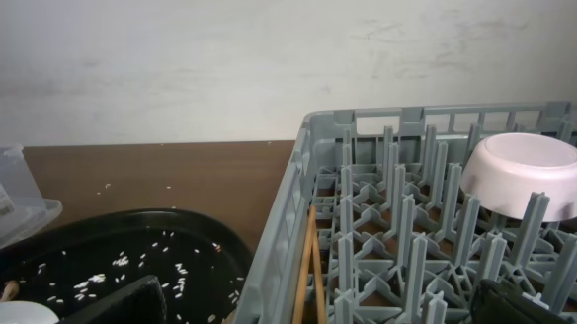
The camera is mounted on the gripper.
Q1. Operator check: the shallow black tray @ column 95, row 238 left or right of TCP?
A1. Left.

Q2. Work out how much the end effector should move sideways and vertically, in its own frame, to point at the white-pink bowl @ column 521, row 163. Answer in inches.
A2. Right 7.7 inches and down 1.7 inches.

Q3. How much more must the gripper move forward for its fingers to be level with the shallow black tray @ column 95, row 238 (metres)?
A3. 0.259 metres.

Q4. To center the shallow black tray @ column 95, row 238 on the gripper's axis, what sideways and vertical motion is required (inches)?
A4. Left 10.9 inches and down 6.6 inches.

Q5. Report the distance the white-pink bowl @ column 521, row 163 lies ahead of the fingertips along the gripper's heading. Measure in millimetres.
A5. 209 millimetres.

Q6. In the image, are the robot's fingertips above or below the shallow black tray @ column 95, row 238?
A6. Below.

